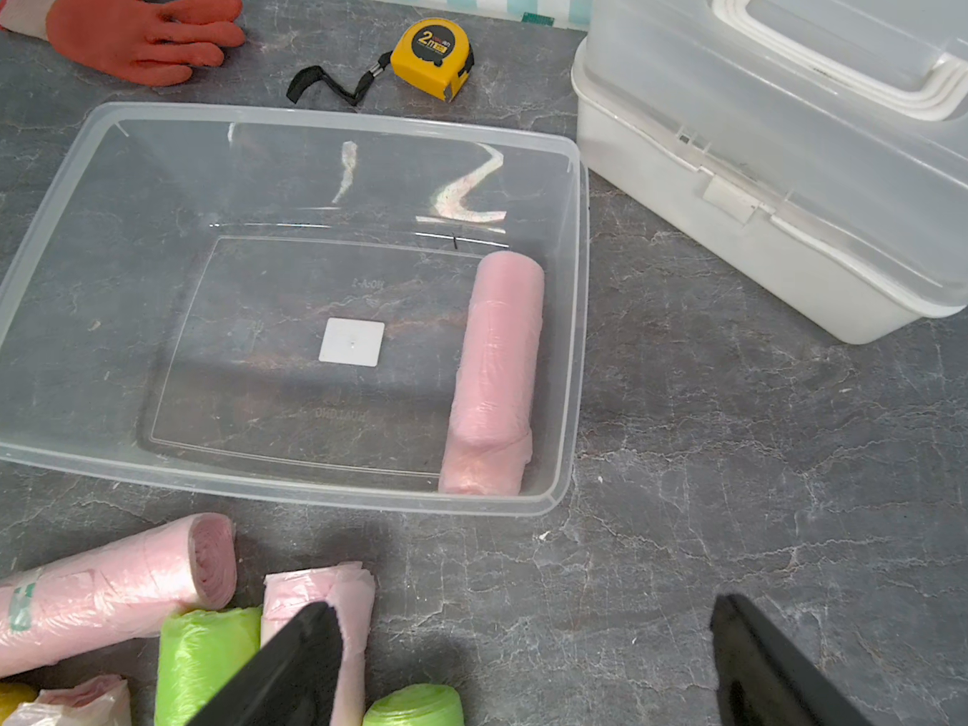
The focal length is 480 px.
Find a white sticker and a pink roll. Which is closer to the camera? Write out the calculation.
White sticker: at (351, 340), depth ≈ 33.6 cm
Pink roll: at (497, 365), depth ≈ 28.3 cm
Depths: 28.3 < 33.6
Answer: pink roll
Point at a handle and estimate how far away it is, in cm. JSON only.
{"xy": [842, 64], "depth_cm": 24.9}
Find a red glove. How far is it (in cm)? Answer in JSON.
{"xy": [135, 23], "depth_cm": 41.7}
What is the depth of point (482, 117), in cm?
40.4
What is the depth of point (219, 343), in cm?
33.7
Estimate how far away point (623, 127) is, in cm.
32.1
